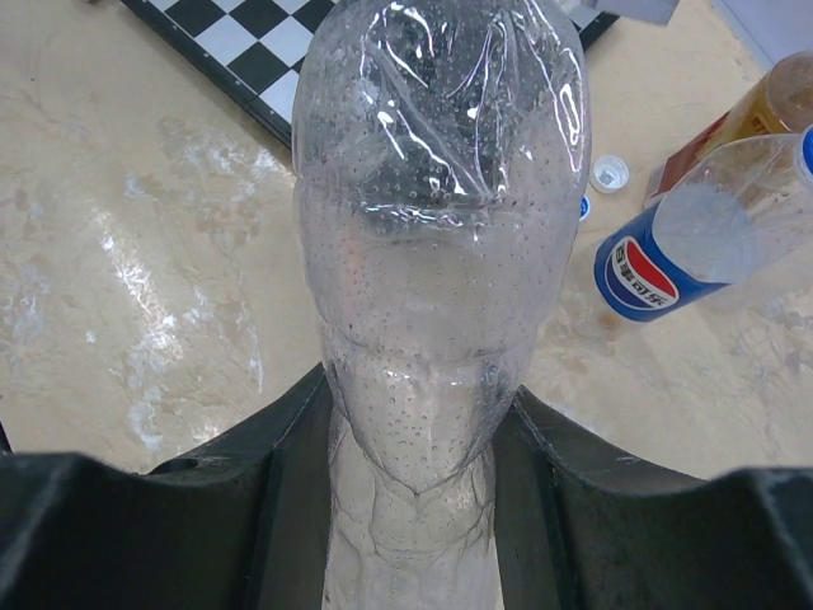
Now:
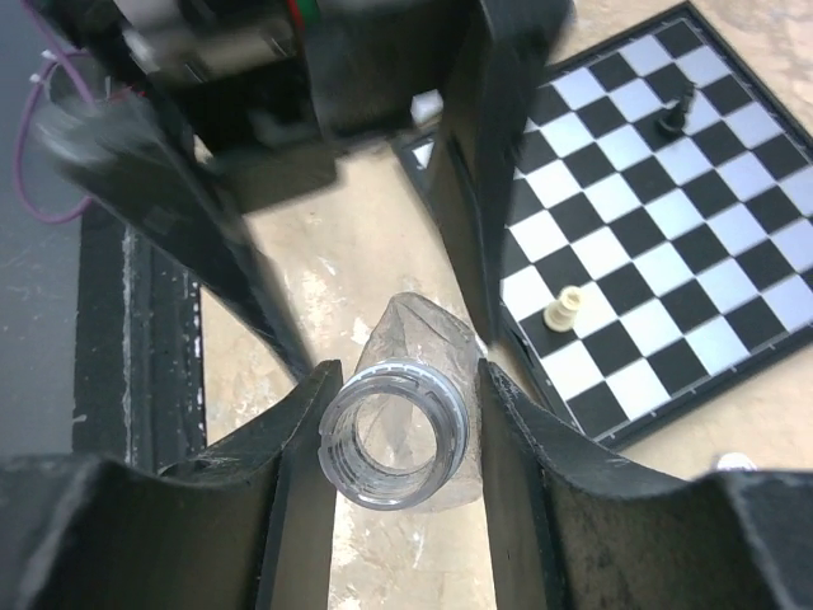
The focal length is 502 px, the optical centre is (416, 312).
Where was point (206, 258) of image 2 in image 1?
moved
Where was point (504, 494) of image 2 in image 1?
on the gripper
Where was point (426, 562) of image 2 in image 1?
[270, 382]
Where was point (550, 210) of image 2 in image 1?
[295, 16]
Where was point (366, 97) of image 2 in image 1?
out of view
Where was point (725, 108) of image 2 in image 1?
out of view
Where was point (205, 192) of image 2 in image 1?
out of view
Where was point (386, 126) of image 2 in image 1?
moved
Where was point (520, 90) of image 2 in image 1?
moved
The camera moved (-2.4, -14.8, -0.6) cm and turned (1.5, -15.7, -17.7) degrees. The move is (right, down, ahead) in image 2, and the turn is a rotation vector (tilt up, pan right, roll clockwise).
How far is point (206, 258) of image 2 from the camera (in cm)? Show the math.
Same point in image 1: it moved, so can't triangulate
Depth by eye ≈ 13.6 cm
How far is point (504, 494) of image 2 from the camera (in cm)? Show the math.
Same point in image 1: it moves with the camera, so can't triangulate
Depth by eye ≈ 3.3 cm
